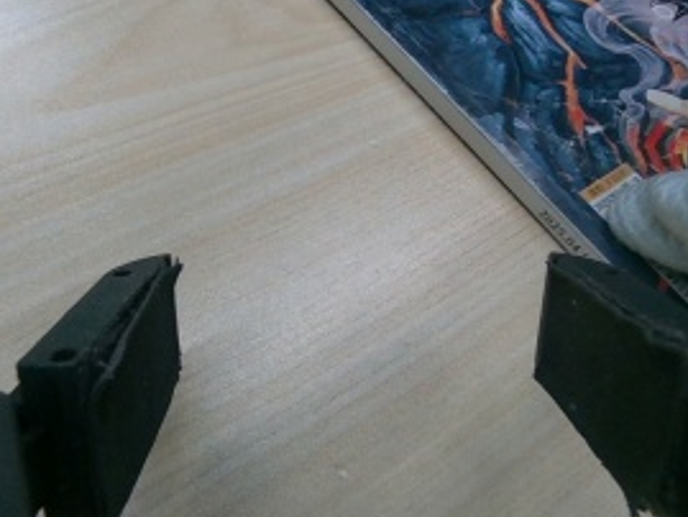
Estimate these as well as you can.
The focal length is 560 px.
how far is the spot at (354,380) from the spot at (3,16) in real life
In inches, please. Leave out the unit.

5.6

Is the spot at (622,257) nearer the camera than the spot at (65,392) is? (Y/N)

N

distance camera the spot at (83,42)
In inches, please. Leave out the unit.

6.0

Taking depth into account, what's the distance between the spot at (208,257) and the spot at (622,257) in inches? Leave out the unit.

3.9

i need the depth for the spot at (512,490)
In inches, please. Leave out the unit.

4.6

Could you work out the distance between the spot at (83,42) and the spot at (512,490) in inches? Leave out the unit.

6.2

